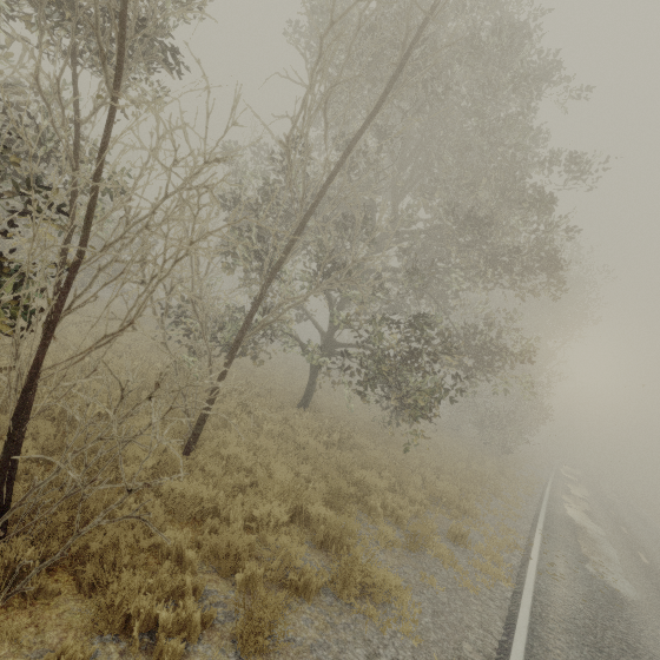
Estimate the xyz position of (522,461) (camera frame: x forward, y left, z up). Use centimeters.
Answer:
(2833, -1511, -1033)

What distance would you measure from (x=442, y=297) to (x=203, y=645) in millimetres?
15647

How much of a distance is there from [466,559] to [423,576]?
2.25m

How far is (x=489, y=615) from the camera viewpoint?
622cm

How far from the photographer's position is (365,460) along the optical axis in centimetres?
1235

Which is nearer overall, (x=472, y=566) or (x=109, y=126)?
(x=109, y=126)

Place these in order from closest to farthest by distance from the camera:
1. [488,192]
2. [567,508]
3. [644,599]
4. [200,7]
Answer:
[200,7] → [644,599] → [488,192] → [567,508]

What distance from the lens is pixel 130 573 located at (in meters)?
3.89

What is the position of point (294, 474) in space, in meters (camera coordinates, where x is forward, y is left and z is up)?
(8.39, 0.79, -3.27)

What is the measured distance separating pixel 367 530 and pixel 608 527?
54.0 ft

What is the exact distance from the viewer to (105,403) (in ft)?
24.3

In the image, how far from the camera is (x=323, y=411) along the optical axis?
55.6ft

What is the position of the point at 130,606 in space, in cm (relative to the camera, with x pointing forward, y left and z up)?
(348, 185, -258)

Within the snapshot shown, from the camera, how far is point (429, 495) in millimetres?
10697

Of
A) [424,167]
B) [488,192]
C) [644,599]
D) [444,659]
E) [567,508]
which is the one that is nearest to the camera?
[444,659]

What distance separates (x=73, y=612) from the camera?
11.1 feet

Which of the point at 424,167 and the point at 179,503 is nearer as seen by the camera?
the point at 179,503

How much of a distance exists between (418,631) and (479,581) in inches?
114

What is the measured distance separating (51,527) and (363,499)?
6.56 meters

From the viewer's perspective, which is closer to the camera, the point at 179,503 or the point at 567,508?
the point at 179,503

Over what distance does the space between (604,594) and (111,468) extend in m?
11.3

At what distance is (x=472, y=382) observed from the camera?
49.7ft

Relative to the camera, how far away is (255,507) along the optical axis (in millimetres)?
6267
